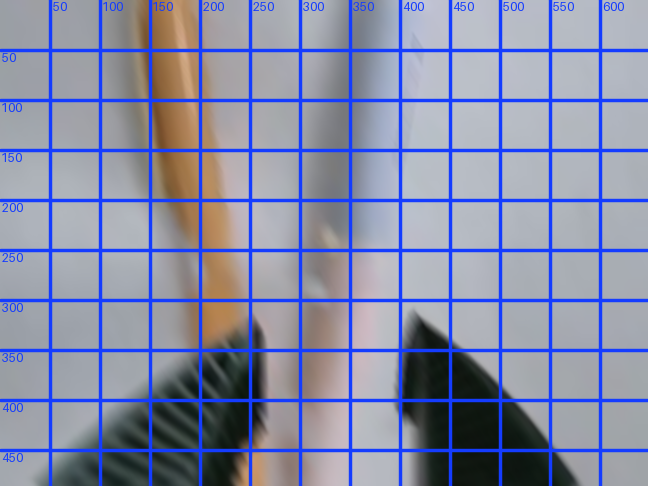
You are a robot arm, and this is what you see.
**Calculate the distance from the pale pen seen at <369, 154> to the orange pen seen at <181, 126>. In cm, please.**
4.3 cm

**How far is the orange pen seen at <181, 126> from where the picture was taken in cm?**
14.1 cm

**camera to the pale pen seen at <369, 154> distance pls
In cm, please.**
15.1 cm

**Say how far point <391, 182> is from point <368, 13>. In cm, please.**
3.8 cm

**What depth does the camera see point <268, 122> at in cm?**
14.7 cm

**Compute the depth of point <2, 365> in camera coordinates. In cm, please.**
16.1 cm

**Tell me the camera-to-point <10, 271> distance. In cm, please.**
15.3 cm

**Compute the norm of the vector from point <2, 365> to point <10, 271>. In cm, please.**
2.5 cm

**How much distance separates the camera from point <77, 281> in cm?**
15.5 cm

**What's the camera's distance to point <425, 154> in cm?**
15.2 cm

